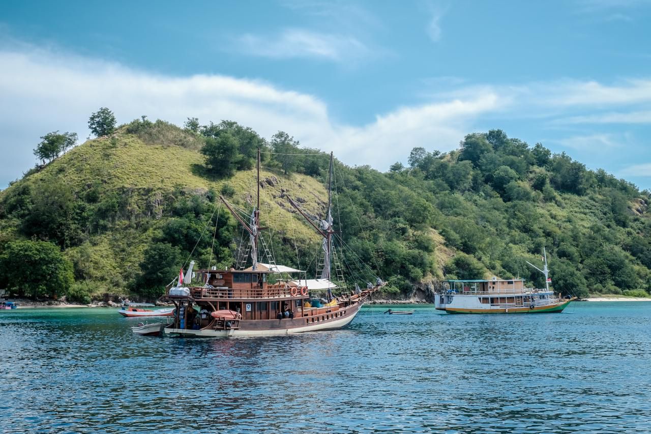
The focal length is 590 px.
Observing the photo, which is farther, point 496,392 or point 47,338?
point 47,338

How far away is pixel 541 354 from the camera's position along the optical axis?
50.0m

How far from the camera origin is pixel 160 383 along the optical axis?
121 ft

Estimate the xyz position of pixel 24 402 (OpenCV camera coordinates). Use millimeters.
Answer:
(-16364, 10081, 31859)

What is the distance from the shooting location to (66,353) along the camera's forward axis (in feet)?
165

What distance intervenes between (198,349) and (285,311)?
16.1 m

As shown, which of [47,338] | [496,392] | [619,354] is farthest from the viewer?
[47,338]

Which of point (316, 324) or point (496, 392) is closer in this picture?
point (496, 392)

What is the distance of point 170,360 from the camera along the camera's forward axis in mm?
46406

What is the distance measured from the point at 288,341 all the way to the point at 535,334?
29.1 metres

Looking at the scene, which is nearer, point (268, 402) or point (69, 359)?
point (268, 402)

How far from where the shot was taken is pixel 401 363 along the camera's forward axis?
1817 inches

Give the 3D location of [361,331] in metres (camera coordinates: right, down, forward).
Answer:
(4.41, 14.13, 72.12)

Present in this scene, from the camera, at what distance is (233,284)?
64.6 m

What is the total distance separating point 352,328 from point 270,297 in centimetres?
1640

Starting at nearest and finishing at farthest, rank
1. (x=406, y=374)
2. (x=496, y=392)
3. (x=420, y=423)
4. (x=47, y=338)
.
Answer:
(x=420, y=423), (x=496, y=392), (x=406, y=374), (x=47, y=338)

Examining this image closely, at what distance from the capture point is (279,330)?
66875mm

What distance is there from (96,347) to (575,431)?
42833 mm

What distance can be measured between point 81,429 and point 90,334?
41.5 meters

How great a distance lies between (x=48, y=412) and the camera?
97.1ft

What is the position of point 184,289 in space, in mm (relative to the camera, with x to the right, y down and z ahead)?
(-14636, 7517, 61062)

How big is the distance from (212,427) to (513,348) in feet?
119

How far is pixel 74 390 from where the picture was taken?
35156mm
